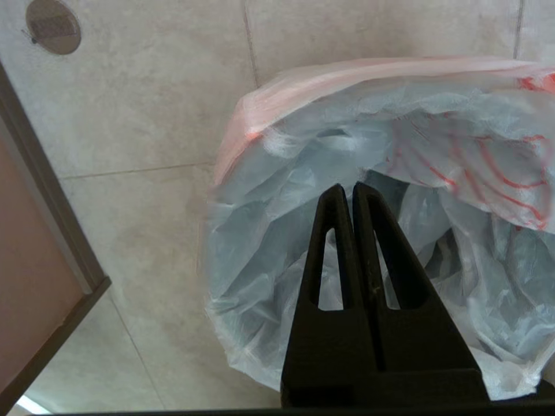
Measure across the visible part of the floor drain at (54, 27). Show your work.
Actual span ≈ 6.3 cm
Edges: (27, 27), (80, 27)
Span in the image = 80 - 27 = 53 px
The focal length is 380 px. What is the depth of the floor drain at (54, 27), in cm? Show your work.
Distance = focal length * actual span / span in the image = 380 * 6.3 / 53 = 45.2 cm
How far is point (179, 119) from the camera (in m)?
0.480
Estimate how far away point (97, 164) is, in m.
0.515
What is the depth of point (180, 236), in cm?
56.3
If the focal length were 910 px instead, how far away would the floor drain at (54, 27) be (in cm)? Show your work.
Distance = focal length * actual span / span in the image = 910 * 6.3 / 53 = 108.2 cm
